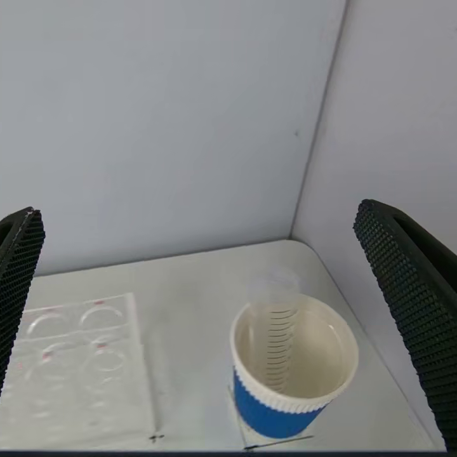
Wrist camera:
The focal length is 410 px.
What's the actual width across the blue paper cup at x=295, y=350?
About 7.3 centimetres
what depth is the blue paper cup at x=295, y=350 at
About 28.2 centimetres
